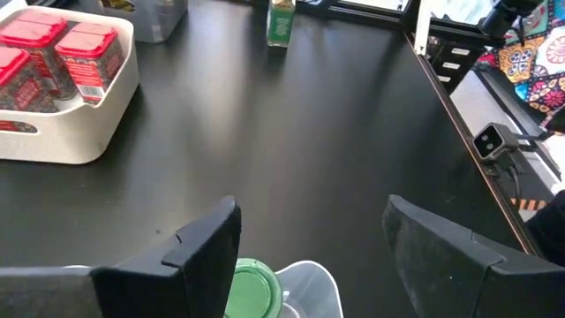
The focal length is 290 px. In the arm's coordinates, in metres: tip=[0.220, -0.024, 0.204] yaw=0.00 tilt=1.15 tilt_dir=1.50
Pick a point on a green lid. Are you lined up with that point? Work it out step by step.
Green lid: at (252, 287)
Going straight down, the gripper lands at: (280, 293)
Gap right in the image ≈ -0.017 m
Gap up in the image ≈ 0.002 m
Image right, in the arm's axes = (cos(yaw), sin(yaw)) = (cos(0.00), sin(0.00)) = (1.000, 0.000)
Image up, in the arm's axes = (-sin(yaw), cos(yaw)) = (0.000, 1.000)
Move = gap right * image right + gap up * image up = -0.017 * (1.000, 0.000) + 0.002 * (0.000, 1.000) = (-0.017, 0.002) m
Goal = tip + move = (0.220, -0.024) + (-0.017, 0.002) = (0.203, -0.022) m
Distance to move = sqrt((-0.017)^2 + 0.002^2) = 0.017 m
Lined up (within 0.02 m)? 0.017 < 0.02, so yes
